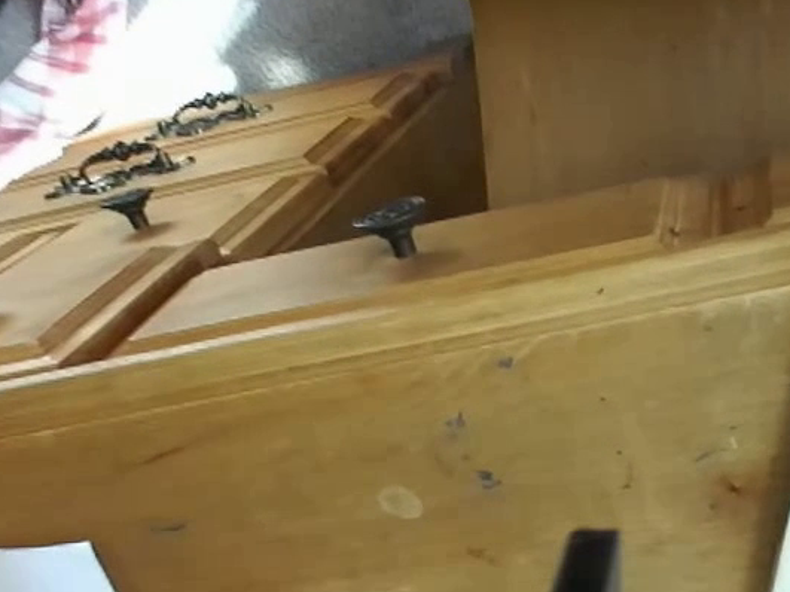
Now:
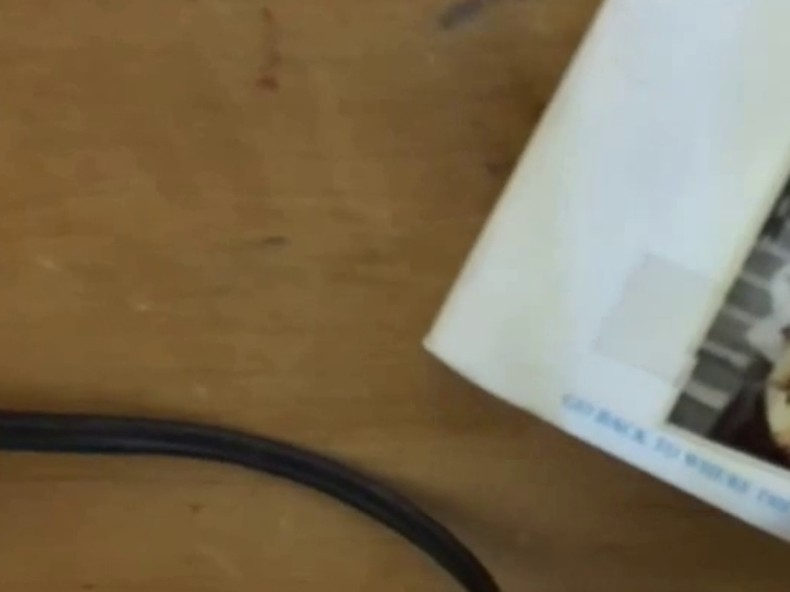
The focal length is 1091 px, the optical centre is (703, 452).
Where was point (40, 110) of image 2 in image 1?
[535, 504]
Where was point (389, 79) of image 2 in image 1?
[673, 480]
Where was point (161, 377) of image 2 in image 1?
out of view
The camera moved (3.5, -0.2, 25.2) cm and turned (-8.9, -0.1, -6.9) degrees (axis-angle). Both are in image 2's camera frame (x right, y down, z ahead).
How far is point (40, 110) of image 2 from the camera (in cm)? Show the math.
Match in image 1: (535, 504)
Lens distortion: small
Without the rotation = (535, 504) rotated by (8.9, 0.1, 6.9) degrees = (541, 314)
Shift in x = 541 - 40 = 501 px
Pixels from centre = 541 - 703 = -162 px
Depth = (focal length * move right - pixels from centre * move ahead) / shift = (1091 * 3.5 - (-162) * 25.2) / 501 = (3818.5 - (-4082.4)) / 501 = 7900.9 / 501 = 15.8 cm
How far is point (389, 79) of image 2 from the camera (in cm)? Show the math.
Match in image 1: (673, 480)
Lens distortion: small
Without the rotation = (673, 480) rotated by (8.9, 0.1, 6.9) degrees = (682, 306)
Shift in x = 682 - 389 = 293 px
Pixels from centre = 682 - 703 = -21 px
Depth = (focal length * move right - pixels from centre * move ahead) / shift = (1091 * 3.5 - (-21) * 25.2) / 293 = (3818.5 - (-529.2)) / 293 = 4347.7 / 293 = 14.8 cm
